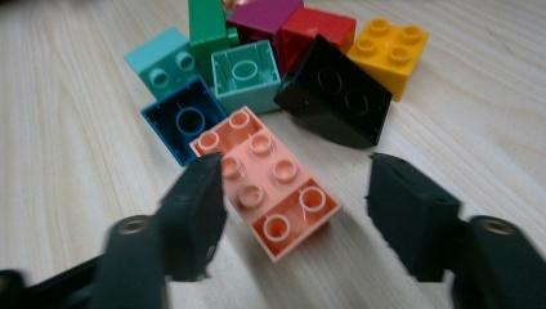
To carry the black brick at column 335, row 97 over to the blue brick at column 177, row 119, should the arm head toward the right side of the frame?
no
If the gripper were lined up over the black brick at column 335, row 97 but meant to reach the blue brick at column 177, row 119, which way should it shift in the image, left or right?
left
